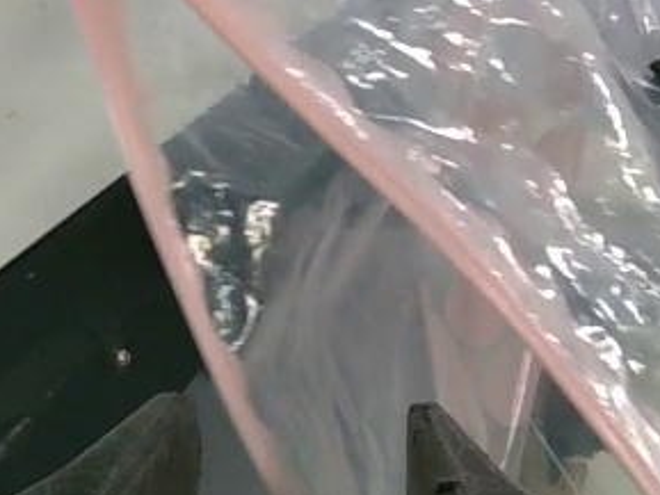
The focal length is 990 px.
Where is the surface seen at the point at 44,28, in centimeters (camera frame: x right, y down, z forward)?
(-13.2, -10.1, 46.4)

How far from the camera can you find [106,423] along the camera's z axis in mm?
496

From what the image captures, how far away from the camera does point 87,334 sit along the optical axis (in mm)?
484

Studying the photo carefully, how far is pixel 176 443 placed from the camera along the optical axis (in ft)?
0.416

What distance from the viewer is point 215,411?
0.601 metres

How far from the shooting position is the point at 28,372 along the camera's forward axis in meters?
0.445

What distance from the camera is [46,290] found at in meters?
0.461

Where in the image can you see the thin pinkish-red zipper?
(163,222)

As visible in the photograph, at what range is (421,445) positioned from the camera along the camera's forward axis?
121 mm

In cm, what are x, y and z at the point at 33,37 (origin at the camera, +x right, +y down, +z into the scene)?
(-13.5, -9.5, 45.5)

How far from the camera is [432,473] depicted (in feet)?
0.367
